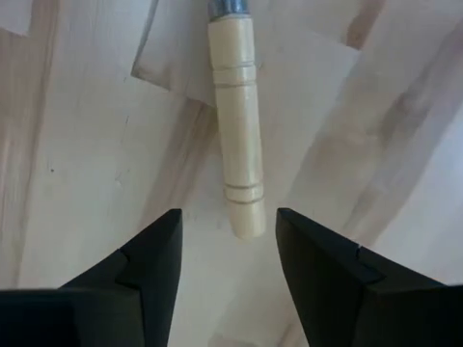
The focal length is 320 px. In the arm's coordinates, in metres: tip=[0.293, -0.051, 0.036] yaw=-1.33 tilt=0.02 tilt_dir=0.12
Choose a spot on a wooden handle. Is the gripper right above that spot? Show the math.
Wooden handle: pixel (235, 125)
Where the gripper would land: (229, 190)
Error right in the picture ≈ 0.001 m
Error up in the picture ≈ 0.029 m
Picture right, in the arm's axes = (cos(yaw), sin(yaw)) = (cos(-1.33), sin(-1.33)) = (0.238, -0.971)
Picture up, in the arm's axes = (-sin(yaw), cos(yaw)) = (0.971, 0.238)
Move = error right · picture right + error up · picture up = 0.001 · (0.238, -0.971) + 0.029 · (0.971, 0.238) = (0.028, 0.006) m
Goal = tip + move = (0.293, -0.051) + (0.028, 0.006) = (0.321, -0.045) m
Distance to move = √(0.028² + 0.006²) = 0.029 m
Lined up (within 0.02 m)? 0.029 ≥ 0.02, so no
